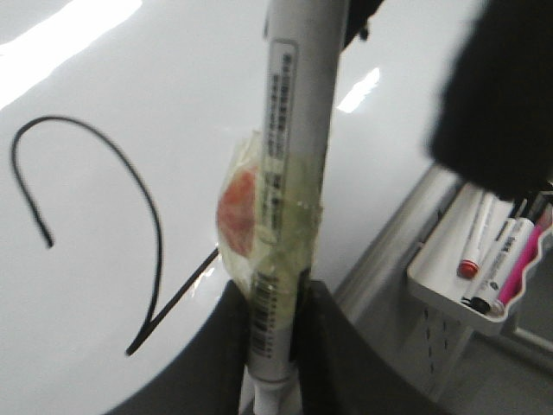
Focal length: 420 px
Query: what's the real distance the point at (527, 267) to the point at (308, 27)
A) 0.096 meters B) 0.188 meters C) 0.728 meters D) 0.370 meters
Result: D
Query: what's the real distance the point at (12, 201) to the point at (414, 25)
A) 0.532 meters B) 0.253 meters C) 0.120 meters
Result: B
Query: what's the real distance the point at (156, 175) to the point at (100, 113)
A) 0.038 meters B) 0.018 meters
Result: A
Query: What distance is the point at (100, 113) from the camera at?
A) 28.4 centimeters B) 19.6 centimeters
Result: B
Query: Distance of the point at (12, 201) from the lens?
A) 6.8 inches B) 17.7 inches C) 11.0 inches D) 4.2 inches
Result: A
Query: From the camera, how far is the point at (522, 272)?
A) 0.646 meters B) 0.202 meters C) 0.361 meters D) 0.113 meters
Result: C
